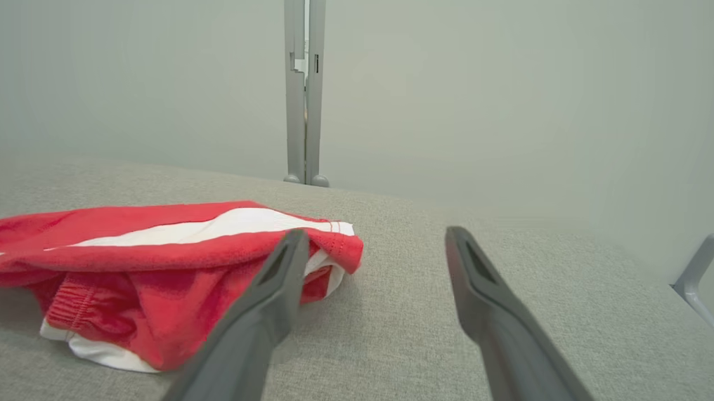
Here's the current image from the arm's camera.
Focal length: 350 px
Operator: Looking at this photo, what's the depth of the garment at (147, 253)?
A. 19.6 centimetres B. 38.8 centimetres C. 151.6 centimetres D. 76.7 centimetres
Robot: A
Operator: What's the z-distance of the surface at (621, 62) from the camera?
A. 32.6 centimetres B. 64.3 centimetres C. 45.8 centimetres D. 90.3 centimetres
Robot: B
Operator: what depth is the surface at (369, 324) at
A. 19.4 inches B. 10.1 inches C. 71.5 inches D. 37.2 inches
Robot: B
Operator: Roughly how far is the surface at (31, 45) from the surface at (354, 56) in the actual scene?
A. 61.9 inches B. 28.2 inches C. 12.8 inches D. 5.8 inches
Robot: B
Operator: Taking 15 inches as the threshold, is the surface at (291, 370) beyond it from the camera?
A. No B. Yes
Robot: A
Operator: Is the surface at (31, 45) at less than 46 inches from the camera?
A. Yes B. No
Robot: A
